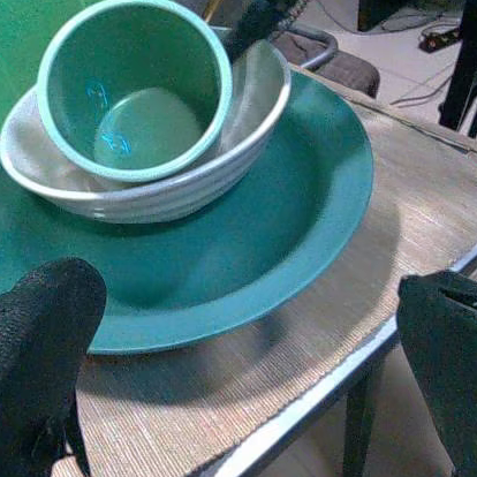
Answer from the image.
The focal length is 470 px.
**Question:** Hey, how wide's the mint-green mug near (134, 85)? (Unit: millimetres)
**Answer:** 82 mm

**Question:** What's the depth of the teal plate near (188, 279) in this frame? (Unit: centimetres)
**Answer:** 24.0 cm

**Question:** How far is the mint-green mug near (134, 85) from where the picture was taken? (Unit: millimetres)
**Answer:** 243 mm

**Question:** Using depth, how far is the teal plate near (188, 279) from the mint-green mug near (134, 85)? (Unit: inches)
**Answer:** 4.1 in

